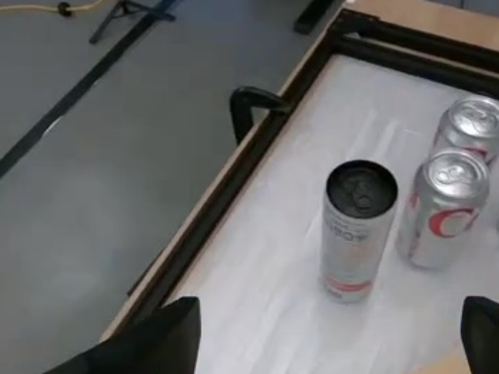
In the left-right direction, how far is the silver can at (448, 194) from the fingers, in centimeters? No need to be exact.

right 12

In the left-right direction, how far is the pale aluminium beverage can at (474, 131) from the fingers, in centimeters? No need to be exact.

right 16

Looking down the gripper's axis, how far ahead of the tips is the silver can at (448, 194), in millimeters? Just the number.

273

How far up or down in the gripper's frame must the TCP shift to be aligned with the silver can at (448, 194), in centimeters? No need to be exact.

down 4

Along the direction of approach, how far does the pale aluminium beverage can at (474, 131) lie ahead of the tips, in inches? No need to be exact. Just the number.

13

